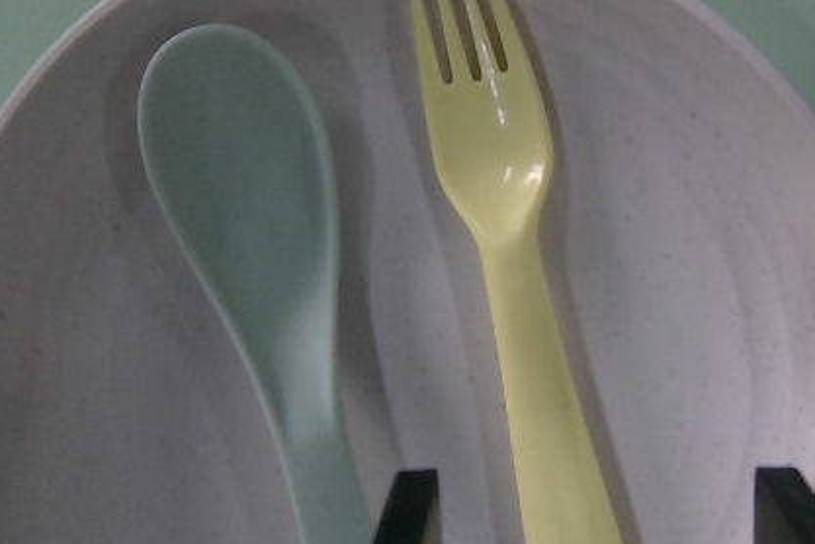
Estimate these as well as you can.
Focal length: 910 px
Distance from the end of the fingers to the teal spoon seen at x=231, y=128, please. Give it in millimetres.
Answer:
The gap between the jaw tips and the teal spoon seen at x=231, y=128 is about 107 mm.
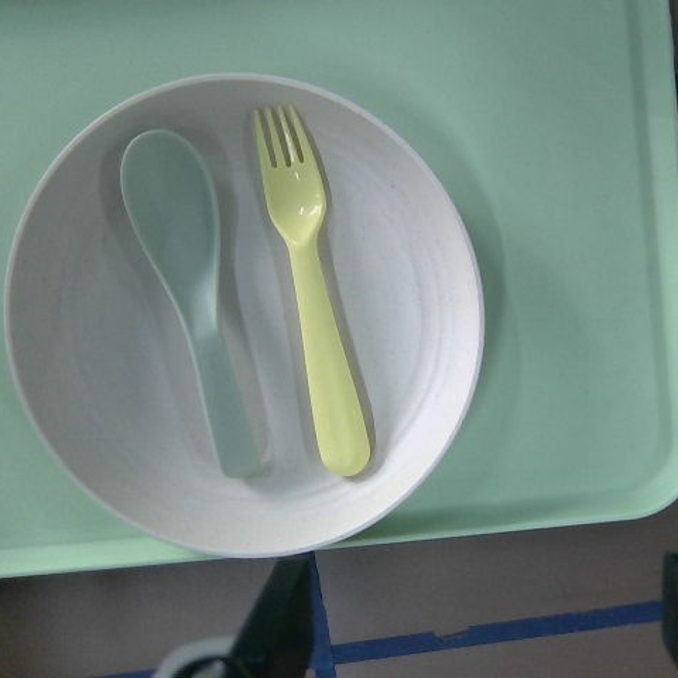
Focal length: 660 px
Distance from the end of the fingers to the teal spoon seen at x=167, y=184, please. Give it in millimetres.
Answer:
The gap between the jaw tips and the teal spoon seen at x=167, y=184 is about 212 mm.
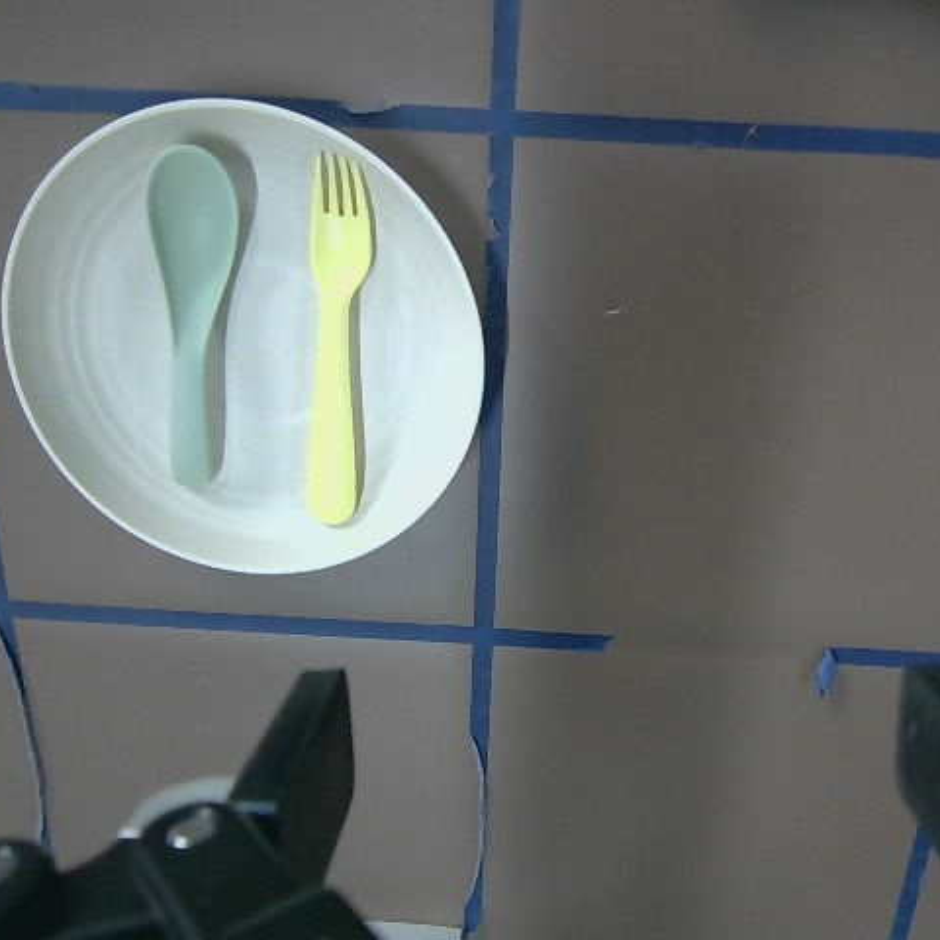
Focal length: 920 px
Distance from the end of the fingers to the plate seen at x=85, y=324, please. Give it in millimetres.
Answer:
The gap between the jaw tips and the plate seen at x=85, y=324 is about 336 mm.
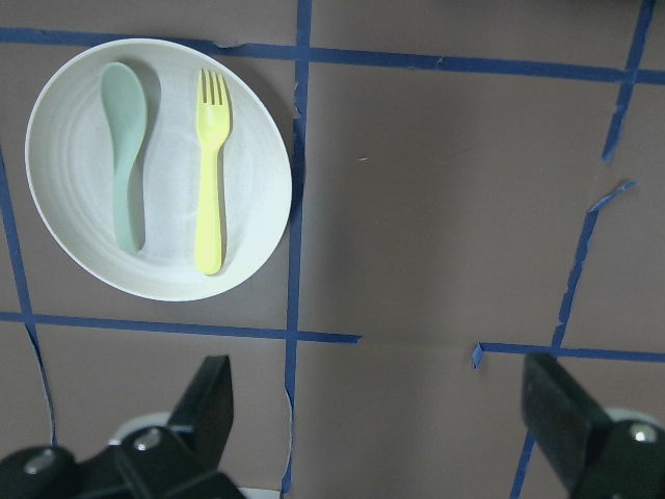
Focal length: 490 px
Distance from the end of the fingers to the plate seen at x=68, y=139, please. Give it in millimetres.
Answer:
The gap between the jaw tips and the plate seen at x=68, y=139 is about 332 mm.
